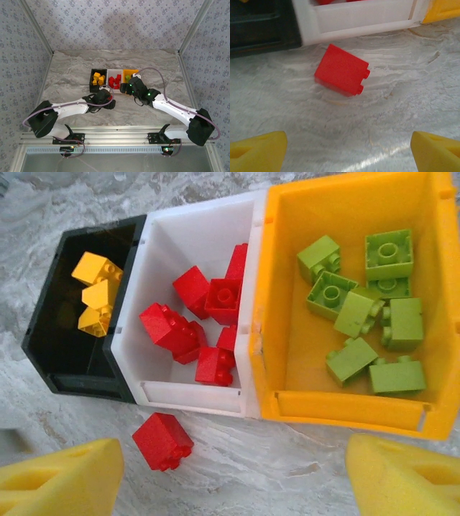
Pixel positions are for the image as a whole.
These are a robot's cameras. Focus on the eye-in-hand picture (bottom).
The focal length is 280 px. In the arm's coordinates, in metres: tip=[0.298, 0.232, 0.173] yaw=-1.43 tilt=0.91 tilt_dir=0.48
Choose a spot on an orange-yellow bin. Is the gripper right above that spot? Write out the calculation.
Orange-yellow bin: at (345, 409)
Spot straight below the gripper: (309, 455)
Error right in the picture ≈ 0.034 m
Error up in the picture ≈ 0.027 m
Picture right, in the arm's axes = (cos(yaw), sin(yaw)) = (cos(-1.43), sin(-1.43)) = (0.140, -0.990)
Picture up, in the arm's axes = (-sin(yaw), cos(yaw)) = (0.990, 0.140)
Move = error right × picture right + error up × picture up = 0.034 × (0.140, -0.990) + 0.027 × (0.990, 0.140) = (0.031, -0.030) m
New position = tip + move = (0.298, 0.232) + (0.031, -0.030) = (0.329, 0.202) m
Length of the move = √(0.031² + (-0.030)²) = 0.043 m
Lined up (within 0.02 m)? 0.043 ≥ 0.02, so no
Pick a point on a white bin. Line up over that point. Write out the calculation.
White bin: at (190, 394)
Spot straight below the gripper: (309, 455)
Error right in the picture ≈ -0.083 m
Error up in the picture ≈ 0.048 m
Picture right, in the arm's axes = (cos(yaw), sin(yaw)) = (cos(-1.43), sin(-1.43)) = (0.140, -0.990)
Picture up, in the arm's axes = (-sin(yaw), cos(yaw)) = (0.990, 0.140)
Move = error right × picture right + error up × picture up = -0.083 × (0.140, -0.990) + 0.048 × (0.990, 0.140) = (0.036, 0.089) m
New position = tip + move = (0.298, 0.232) + (0.036, 0.089) = (0.334, 0.321) m
Length of the move = √(0.036² + 0.089²) = 0.096 m
Lined up before moving (within 0.02 m)? 0.096 ≥ 0.02, so no
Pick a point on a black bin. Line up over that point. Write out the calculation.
Black bin: at (54, 351)
Spot straight below the gripper: (309, 455)
Error right in the picture ≈ -0.242 m
Error up in the picture ≈ 0.107 m
Picture right, in the arm's axes = (cos(yaw), sin(yaw)) = (cos(-1.43), sin(-1.43)) = (0.140, -0.990)
Picture up, in the arm's axes = (-sin(yaw), cos(yaw)) = (0.990, 0.140)
Move = error right × picture right + error up × picture up = -0.242 × (0.140, -0.990) + 0.107 × (0.990, 0.140) = (0.072, 0.255) m
New position = tip + move = (0.298, 0.232) + (0.072, 0.255) = (0.370, 0.487) m
Length of the move = √(0.072² + 0.255²) = 0.265 m
Lined up before moving (within 0.02 m)? 0.265 ≥ 0.02, so no
